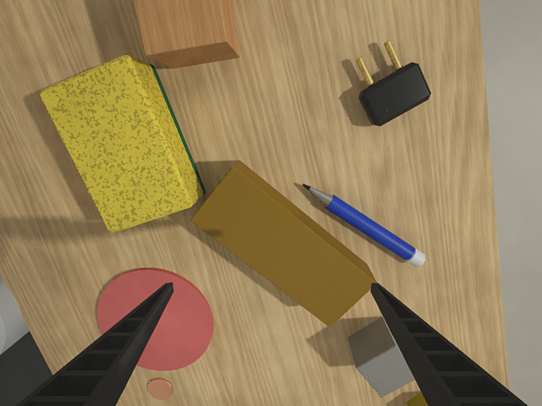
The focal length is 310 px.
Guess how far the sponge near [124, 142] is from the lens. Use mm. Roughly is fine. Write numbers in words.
One hundred eighty-seven millimetres.

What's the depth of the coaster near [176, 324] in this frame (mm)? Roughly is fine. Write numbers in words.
Two hundred fifty-eight millimetres.

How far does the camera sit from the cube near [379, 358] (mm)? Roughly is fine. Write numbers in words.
Two hundred twenty millimetres.

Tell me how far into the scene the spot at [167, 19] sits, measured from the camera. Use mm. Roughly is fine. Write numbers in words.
One hundred fifty-nine millimetres.

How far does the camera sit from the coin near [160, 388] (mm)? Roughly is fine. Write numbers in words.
Two hundred eighty millimetres.

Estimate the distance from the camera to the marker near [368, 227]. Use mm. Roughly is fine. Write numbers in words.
Two hundred seventeen millimetres.

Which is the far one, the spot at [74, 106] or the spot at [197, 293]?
The spot at [197, 293].

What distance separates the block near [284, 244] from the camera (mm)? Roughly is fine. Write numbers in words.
Two hundred five millimetres.

